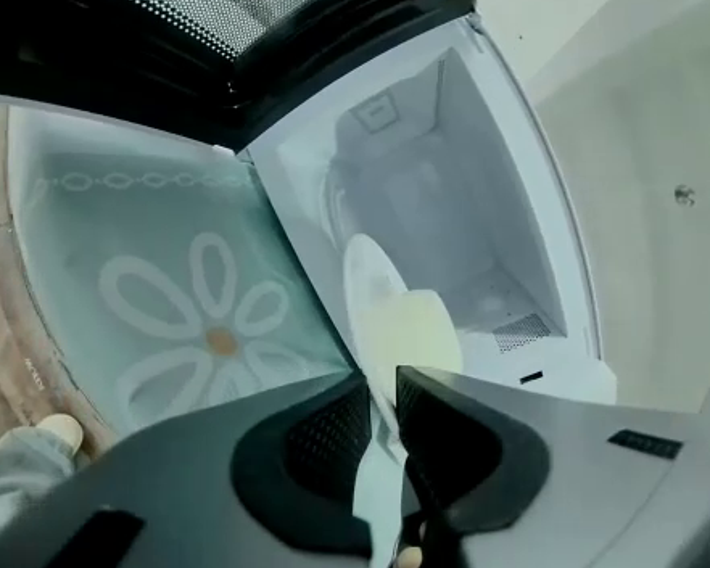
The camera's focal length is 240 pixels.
* **sensor-to-surface at column 293, row 292 distance:** 23.0 centimetres
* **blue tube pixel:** can't see any blue tube
